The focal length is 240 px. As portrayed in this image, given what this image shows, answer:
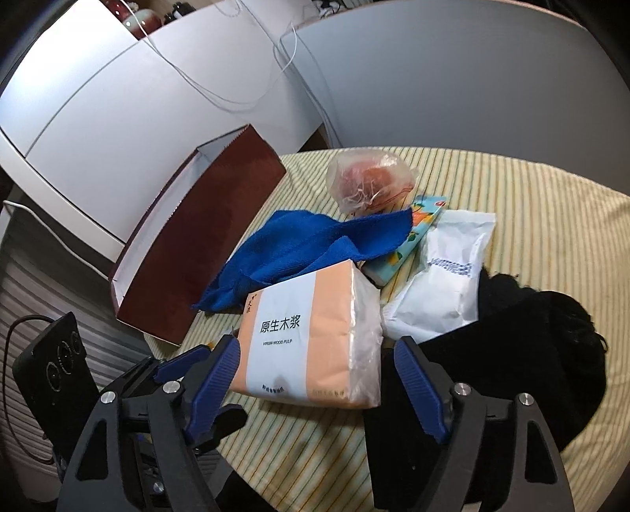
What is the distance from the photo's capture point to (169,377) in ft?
0.525

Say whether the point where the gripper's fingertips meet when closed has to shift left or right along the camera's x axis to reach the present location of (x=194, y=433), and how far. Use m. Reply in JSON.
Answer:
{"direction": "left", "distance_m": 0.039}

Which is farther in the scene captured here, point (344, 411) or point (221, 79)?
point (221, 79)

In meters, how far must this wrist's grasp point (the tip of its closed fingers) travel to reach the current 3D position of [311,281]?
0.040

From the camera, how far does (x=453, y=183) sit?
0.198m

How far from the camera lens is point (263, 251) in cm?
23.8

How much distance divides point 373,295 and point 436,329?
46 millimetres

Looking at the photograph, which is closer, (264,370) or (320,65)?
(264,370)

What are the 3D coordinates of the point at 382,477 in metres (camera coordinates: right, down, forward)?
(0.038, 0.117, 0.099)

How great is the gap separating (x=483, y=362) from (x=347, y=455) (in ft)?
0.361

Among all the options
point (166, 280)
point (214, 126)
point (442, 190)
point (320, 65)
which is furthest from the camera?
point (320, 65)

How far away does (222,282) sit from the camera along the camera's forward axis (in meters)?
0.265

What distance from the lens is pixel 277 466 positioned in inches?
5.91

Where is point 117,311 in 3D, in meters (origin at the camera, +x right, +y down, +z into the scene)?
(-0.226, 0.043, 0.206)

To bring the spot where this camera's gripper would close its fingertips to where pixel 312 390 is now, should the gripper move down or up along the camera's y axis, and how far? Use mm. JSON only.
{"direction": "down", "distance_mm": 24}

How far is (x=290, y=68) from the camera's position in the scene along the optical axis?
482mm

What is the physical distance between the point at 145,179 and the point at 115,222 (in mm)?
96

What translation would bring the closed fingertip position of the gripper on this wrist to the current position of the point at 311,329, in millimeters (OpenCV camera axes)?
(-4, -5, 5)

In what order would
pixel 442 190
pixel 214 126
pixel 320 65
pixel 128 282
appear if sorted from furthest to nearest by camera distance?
1. pixel 320 65
2. pixel 214 126
3. pixel 128 282
4. pixel 442 190

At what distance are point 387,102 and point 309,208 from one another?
455mm

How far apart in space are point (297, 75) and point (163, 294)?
2.121 ft

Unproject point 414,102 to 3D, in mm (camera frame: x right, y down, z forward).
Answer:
(237, -413, 445)

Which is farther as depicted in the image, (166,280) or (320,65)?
(320,65)

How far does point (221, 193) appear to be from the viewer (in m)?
0.275

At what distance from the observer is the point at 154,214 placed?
0.356 meters

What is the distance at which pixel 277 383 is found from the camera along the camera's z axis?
0.133m

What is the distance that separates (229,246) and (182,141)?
0.902ft
